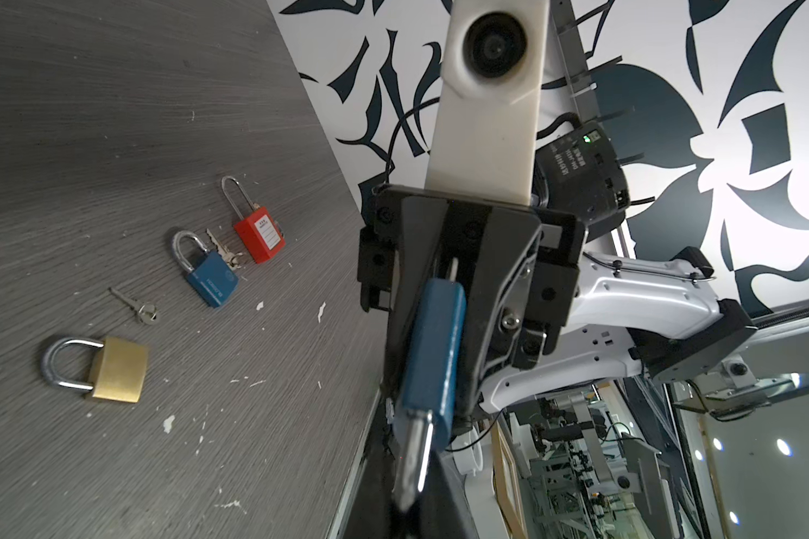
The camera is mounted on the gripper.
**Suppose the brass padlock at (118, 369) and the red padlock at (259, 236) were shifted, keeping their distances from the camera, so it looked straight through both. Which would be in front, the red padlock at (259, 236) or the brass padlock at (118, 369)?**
the brass padlock

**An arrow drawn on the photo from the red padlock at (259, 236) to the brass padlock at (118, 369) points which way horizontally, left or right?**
left

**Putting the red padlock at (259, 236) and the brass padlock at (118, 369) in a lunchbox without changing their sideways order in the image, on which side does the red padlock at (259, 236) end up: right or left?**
right

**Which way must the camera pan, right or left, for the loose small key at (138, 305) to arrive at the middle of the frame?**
left

